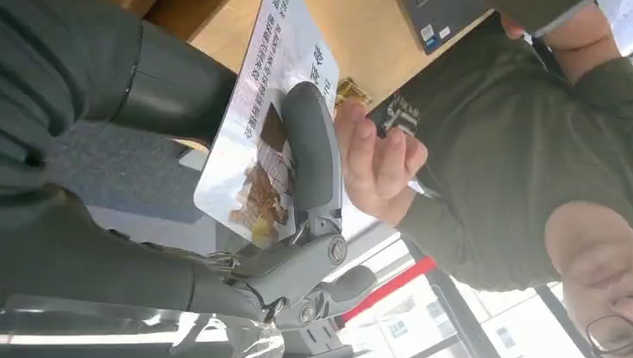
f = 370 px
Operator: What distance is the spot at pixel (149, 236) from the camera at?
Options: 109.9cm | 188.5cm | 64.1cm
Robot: 188.5cm
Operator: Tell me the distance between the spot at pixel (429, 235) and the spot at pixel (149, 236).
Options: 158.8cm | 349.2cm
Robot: 158.8cm
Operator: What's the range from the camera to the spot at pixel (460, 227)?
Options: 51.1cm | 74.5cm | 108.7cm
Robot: 74.5cm
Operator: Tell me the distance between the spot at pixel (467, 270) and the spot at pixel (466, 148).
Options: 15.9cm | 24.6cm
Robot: 24.6cm
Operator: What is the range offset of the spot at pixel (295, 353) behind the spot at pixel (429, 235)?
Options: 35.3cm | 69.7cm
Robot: 35.3cm
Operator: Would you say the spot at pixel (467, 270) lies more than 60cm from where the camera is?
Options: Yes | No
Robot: Yes
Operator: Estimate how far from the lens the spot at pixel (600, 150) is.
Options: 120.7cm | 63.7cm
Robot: 63.7cm
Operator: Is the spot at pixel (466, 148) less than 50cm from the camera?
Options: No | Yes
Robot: No
